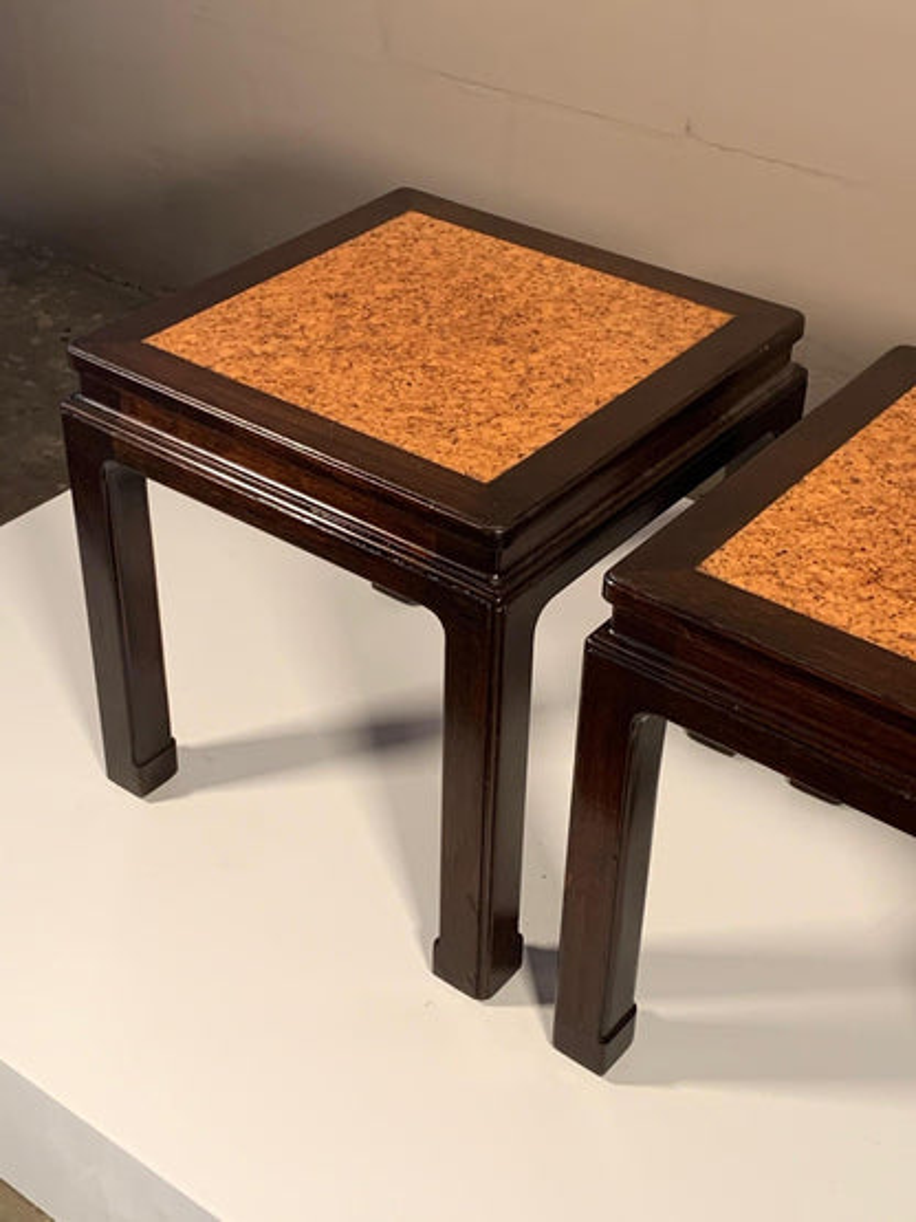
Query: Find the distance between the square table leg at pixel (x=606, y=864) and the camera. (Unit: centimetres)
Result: Roughly 186.8 centimetres from the viewpoint.
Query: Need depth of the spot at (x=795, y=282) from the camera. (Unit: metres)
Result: Around 2.547 metres.
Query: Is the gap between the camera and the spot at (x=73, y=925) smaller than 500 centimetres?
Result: Yes.
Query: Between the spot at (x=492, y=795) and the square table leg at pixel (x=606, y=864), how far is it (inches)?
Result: 4.3 inches
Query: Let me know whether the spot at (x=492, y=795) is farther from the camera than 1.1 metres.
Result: Yes.
